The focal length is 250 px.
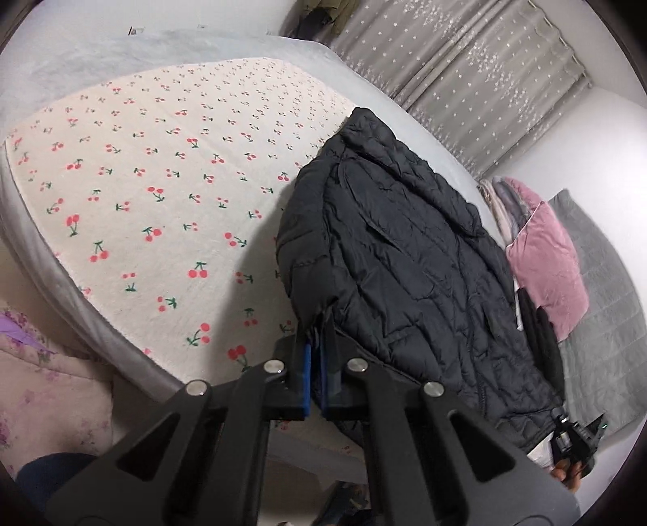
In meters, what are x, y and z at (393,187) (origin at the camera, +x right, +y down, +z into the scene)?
(0.120, -0.103, 0.353)

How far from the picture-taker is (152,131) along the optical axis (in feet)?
0.610

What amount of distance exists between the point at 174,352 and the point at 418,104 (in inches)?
107.79

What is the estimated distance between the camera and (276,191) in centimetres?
23.5

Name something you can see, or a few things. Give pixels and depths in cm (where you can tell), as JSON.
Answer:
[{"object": "pale grey sheet", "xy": [48, 247]}, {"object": "cherry-print blanket", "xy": [161, 182], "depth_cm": 16.7}, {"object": "grey quilted cover", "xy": [607, 323]}, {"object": "dark quilted jacket", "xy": [404, 259], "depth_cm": 25.4}]

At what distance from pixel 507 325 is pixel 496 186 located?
4.368 ft

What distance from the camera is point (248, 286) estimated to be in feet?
0.540

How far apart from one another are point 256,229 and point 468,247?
17.49 inches

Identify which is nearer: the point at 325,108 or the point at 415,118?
the point at 325,108

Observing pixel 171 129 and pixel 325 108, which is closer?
pixel 171 129

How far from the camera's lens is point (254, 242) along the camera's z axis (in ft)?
0.619

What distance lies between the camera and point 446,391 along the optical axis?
0.203 feet

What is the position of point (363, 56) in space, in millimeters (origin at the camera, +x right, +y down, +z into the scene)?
(498, -2026, 1884)

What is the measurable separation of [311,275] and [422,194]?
35.9 centimetres

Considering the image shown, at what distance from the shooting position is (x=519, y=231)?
2.751 feet

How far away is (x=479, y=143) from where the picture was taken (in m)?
2.018

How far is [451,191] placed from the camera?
455mm

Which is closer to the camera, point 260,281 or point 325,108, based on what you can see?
point 260,281
